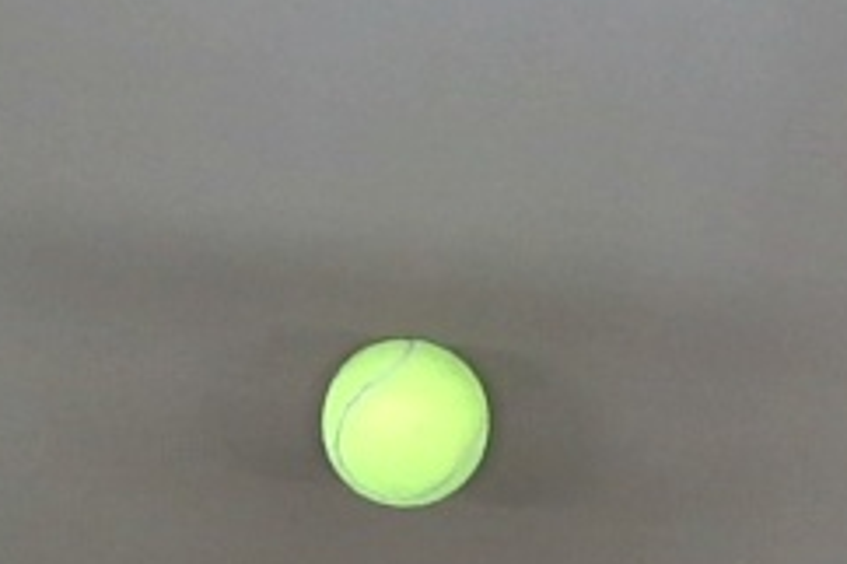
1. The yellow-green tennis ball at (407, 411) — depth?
52.3 cm
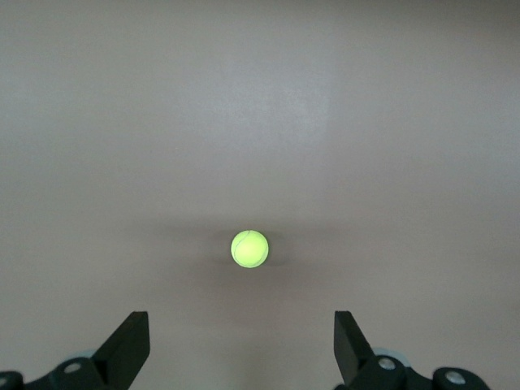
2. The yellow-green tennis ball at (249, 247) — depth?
53.3 cm
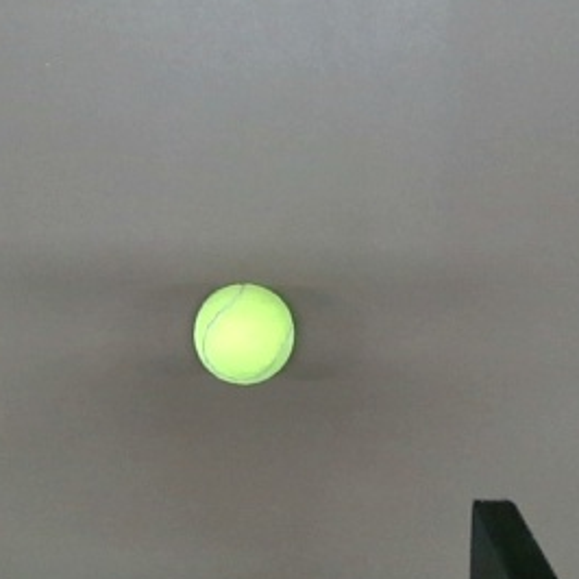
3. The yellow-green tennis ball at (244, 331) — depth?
53.6 cm
